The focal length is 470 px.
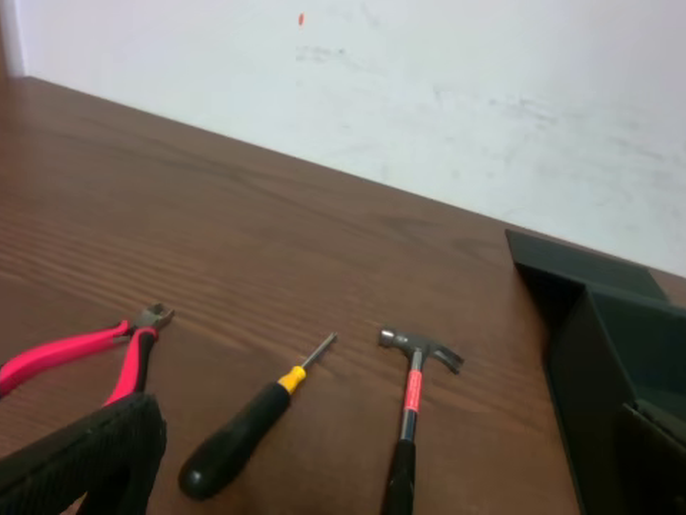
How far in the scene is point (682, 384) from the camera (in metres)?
0.367

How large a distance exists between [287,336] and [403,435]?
4.46 inches

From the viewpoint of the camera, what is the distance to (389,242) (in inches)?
19.56

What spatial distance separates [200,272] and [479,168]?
0.368 metres

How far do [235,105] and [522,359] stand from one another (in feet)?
1.543

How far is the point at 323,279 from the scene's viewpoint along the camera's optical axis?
41.6 cm

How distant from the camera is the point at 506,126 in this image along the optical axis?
1.791 ft

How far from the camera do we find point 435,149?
582 mm

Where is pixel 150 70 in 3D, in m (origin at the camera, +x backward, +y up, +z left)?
(-0.621, 0.240, 0.245)

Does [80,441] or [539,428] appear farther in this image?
[539,428]

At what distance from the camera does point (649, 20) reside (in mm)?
456

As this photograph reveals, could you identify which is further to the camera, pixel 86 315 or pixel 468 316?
pixel 468 316

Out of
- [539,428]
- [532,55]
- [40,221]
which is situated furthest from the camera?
[532,55]

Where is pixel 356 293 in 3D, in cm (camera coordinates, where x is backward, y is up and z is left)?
(-40.9, -3.2, -1.3)

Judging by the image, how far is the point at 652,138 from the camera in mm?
512

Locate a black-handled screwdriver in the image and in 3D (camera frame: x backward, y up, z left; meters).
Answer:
(246, 431), at (-0.265, -0.097, 0.053)

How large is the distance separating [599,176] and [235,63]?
0.475m

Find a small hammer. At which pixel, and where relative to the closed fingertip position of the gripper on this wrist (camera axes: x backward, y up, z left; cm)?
(409,401), offset (-21.0, -6.2, -3.6)

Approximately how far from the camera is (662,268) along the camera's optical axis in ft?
1.936
